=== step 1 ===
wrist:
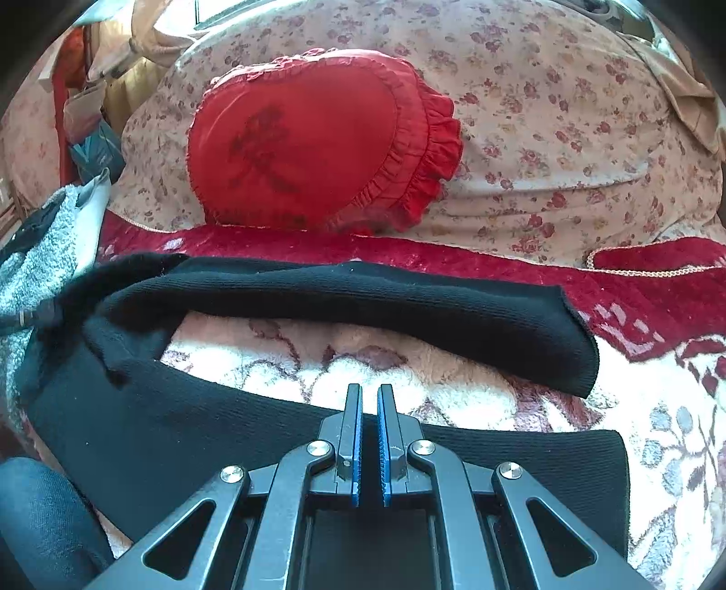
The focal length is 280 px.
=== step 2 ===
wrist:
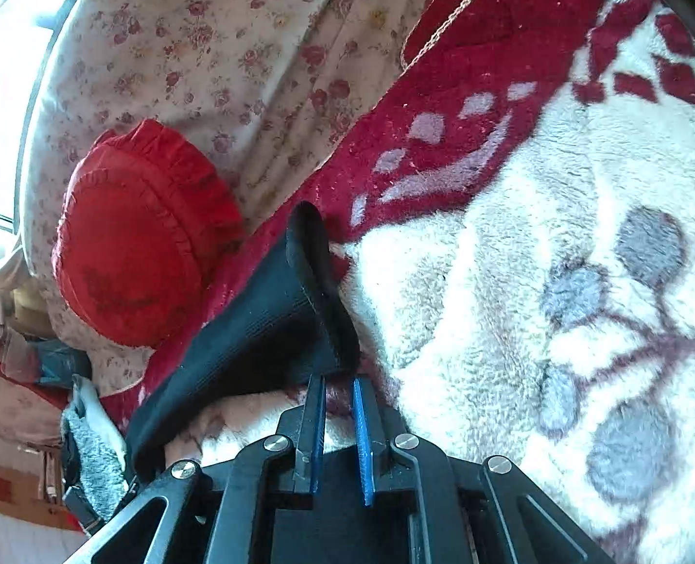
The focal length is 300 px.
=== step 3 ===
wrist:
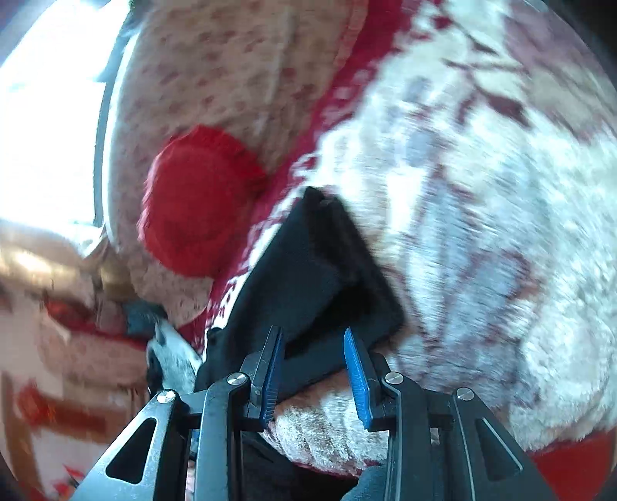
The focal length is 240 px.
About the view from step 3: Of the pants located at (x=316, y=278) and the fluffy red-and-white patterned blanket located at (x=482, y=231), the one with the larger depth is the pants.
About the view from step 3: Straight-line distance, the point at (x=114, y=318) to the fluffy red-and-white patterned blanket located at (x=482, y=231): 1442 millimetres.
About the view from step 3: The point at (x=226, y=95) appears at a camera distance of 383 millimetres.
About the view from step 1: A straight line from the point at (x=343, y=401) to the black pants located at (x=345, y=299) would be 60 millimetres long.
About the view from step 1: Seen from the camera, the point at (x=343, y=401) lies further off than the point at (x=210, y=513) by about 94 millimetres.
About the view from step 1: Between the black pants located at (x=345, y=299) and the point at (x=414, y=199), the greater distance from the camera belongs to the point at (x=414, y=199).
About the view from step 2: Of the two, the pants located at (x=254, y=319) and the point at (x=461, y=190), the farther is the pants located at (x=254, y=319).
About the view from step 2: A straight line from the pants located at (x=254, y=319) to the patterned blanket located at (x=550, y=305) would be 135 millimetres long.
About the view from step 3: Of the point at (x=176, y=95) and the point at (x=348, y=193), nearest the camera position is the point at (x=348, y=193).
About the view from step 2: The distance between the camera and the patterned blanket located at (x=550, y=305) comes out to 77 millimetres.
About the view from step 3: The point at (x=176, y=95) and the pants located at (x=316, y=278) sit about 577 millimetres from each other.
